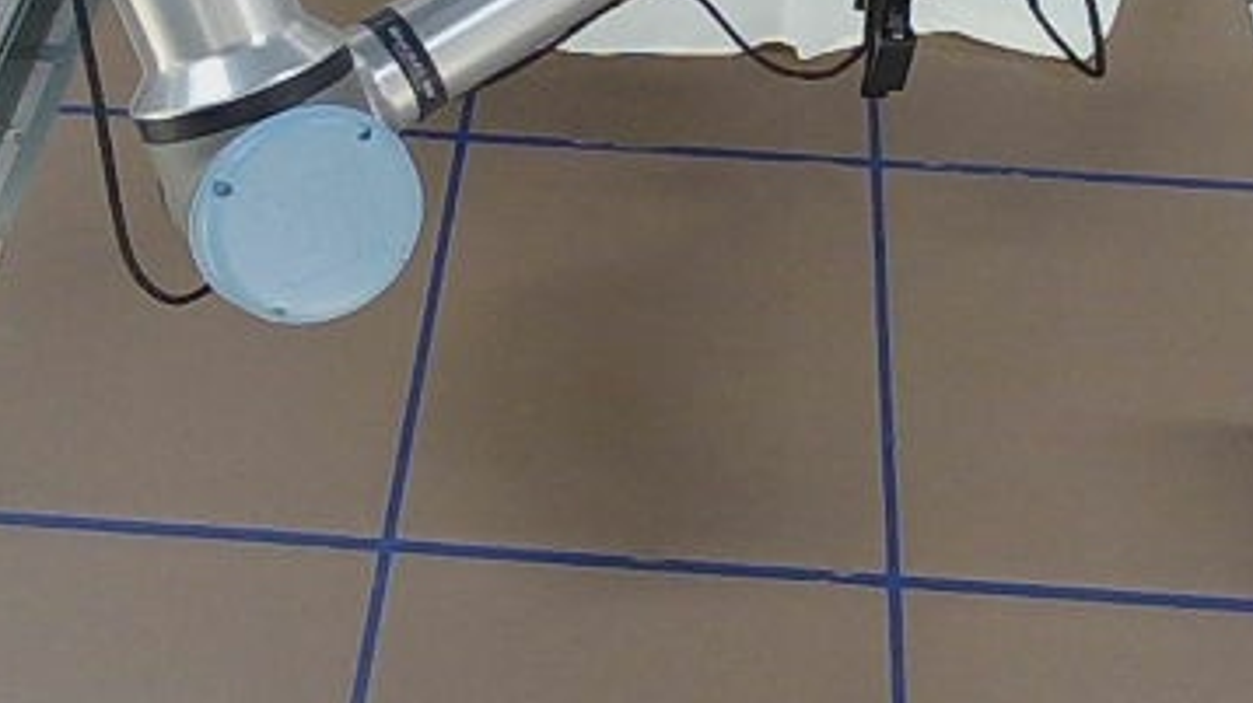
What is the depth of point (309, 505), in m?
1.039
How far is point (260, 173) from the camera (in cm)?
62.5
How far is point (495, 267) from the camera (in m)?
1.168
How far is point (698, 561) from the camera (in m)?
1.011
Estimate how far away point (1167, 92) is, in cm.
128.4
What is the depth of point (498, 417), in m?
1.086
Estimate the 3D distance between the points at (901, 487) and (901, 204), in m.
0.281
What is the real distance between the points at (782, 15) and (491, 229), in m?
0.376
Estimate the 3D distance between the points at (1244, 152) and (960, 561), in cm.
51.9
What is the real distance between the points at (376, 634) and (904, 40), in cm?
60.2
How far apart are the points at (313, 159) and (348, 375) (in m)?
0.509
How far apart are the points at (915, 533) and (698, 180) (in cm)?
37.9
